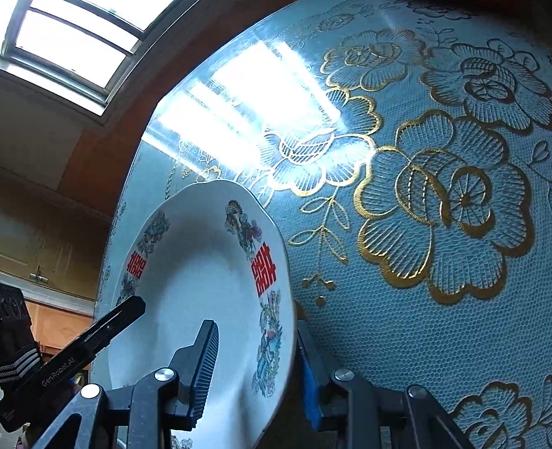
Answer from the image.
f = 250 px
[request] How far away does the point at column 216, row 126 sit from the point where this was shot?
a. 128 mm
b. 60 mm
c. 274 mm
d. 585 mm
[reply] c.
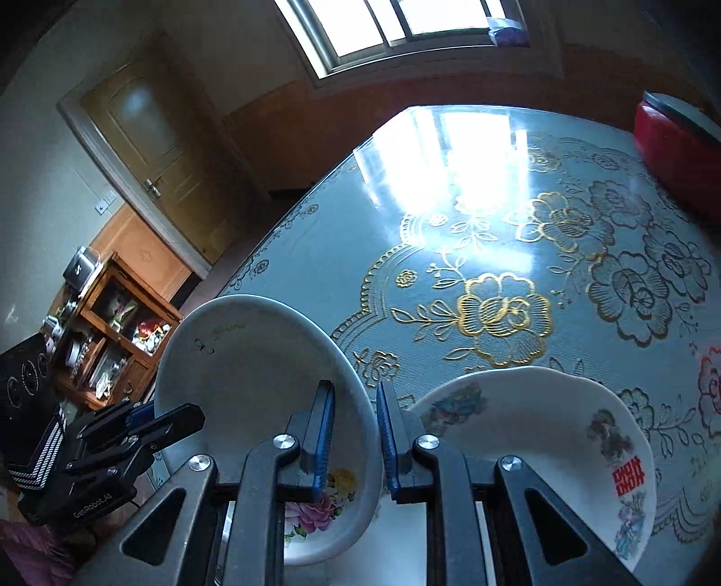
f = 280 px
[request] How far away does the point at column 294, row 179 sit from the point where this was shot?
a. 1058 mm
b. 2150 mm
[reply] b.
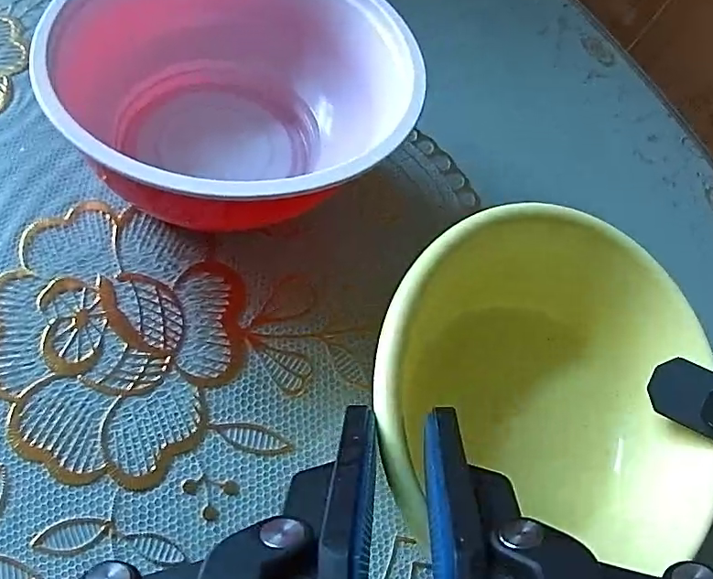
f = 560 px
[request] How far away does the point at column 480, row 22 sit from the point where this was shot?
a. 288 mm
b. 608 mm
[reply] a.
